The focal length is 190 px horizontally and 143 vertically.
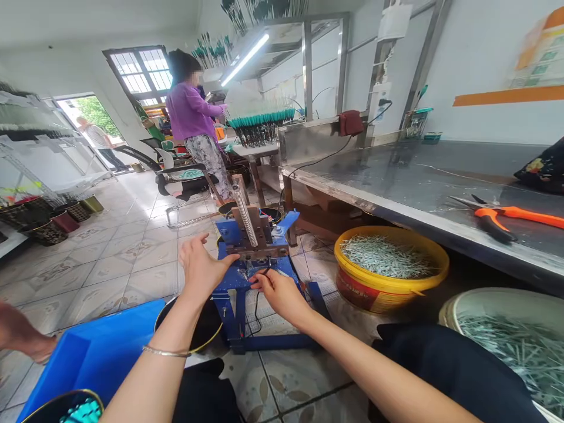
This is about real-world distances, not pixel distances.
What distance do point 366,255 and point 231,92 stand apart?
1371 mm

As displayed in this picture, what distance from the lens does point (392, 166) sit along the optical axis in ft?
3.583

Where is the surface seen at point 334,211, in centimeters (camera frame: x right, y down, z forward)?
(32.0, 0.1, 129.0)

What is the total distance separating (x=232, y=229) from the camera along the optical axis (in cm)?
36.4

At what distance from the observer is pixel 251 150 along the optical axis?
115.2cm

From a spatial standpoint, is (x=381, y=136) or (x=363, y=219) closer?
(x=381, y=136)

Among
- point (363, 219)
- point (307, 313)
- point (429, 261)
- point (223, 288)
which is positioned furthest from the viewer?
point (363, 219)

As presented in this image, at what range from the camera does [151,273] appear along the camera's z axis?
43.46 inches

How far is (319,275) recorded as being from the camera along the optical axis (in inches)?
40.20

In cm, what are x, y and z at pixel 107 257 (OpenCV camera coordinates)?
(-143.8, 51.2, 131.2)

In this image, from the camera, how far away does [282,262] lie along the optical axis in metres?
0.507

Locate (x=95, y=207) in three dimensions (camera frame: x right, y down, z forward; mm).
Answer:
(-2752, -70, 2315)

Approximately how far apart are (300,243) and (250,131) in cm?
106.2

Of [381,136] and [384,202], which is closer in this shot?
[384,202]

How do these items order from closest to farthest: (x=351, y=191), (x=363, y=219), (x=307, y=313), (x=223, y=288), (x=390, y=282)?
1. (x=307, y=313)
2. (x=223, y=288)
3. (x=351, y=191)
4. (x=390, y=282)
5. (x=363, y=219)

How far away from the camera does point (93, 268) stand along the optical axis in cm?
121.0

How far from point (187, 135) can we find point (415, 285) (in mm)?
1741

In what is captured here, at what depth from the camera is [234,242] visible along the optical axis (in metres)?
0.378

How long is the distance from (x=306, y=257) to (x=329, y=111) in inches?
48.46

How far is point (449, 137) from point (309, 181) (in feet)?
2.434

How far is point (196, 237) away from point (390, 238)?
0.748 meters

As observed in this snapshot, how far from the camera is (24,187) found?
1705 mm

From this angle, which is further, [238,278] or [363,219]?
[363,219]
